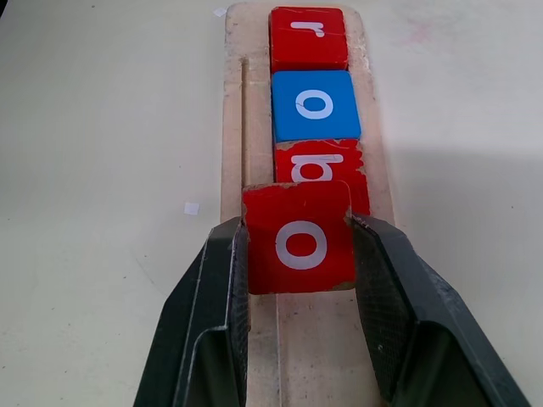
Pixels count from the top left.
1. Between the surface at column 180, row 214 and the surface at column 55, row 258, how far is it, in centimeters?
I get 4.2 cm.
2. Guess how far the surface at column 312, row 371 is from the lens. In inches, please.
Looks like 3.6 in.
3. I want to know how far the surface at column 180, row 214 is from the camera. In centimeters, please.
Around 11.1 cm.
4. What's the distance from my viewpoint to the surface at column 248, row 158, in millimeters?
115 mm or so.
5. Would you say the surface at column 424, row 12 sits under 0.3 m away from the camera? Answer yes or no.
yes
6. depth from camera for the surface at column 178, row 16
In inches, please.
The camera is 5.5 in from the surface at column 178, row 16.
